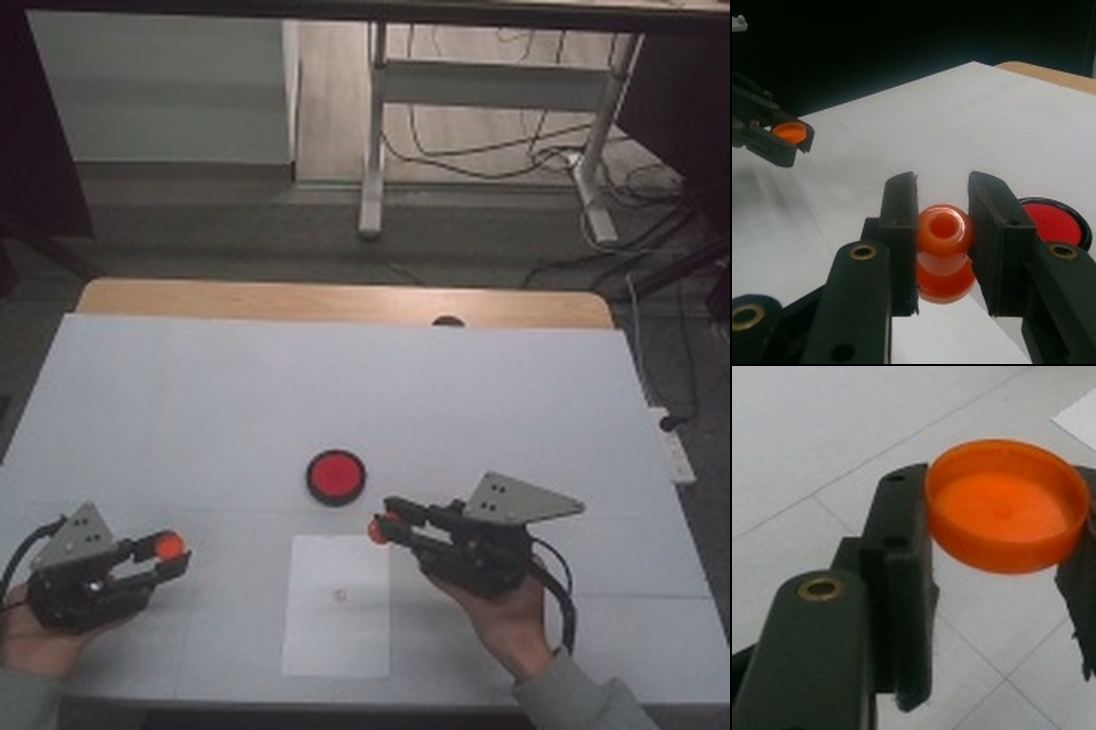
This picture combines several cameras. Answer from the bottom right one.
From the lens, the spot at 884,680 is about 86 millimetres away.
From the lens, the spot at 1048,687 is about 150 millimetres away.
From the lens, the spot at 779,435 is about 208 millimetres away.
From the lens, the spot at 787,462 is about 199 millimetres away.
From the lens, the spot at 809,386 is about 225 millimetres away.
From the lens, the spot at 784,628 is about 70 millimetres away.
